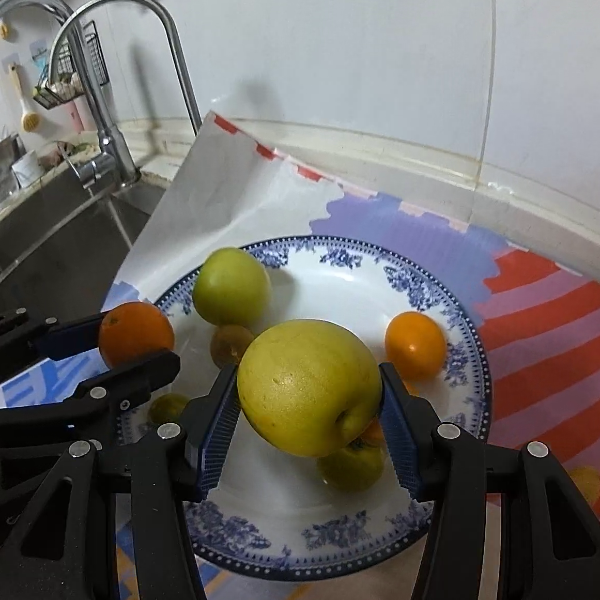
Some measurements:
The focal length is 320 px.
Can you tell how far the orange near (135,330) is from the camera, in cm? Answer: 13.6 cm.
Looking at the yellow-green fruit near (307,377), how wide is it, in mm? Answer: 48 mm.
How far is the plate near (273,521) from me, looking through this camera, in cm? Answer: 11.5 cm.
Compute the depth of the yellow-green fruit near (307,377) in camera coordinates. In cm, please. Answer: 9.1 cm.
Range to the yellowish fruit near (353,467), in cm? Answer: 11.6 cm.
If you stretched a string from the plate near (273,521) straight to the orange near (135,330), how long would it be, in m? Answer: 0.111 m.
